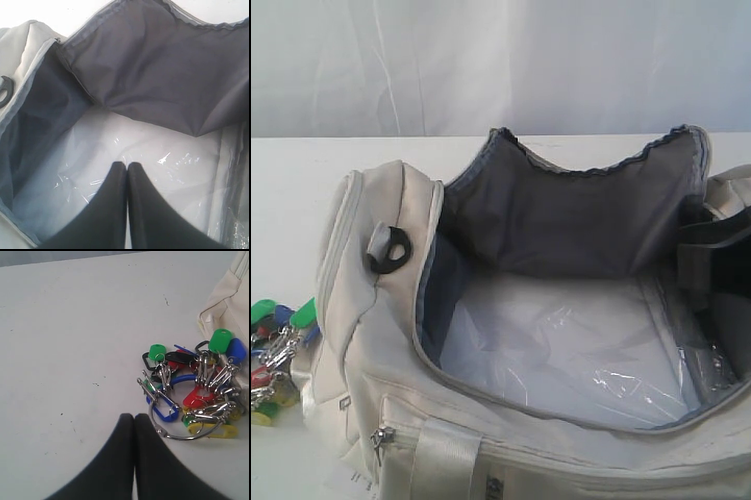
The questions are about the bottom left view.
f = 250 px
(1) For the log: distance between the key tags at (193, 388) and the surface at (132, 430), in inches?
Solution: Approximately 8.9 inches.
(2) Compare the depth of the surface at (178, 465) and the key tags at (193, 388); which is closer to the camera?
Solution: Should be the surface at (178, 465).
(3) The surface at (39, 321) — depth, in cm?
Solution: I'd say 44.9 centimeters.
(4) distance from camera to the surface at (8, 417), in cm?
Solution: 30.0 centimeters or so.
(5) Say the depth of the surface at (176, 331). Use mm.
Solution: I'd estimate 394 millimeters.
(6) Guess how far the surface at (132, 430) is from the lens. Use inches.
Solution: The surface at (132, 430) sits about 3.9 inches away.
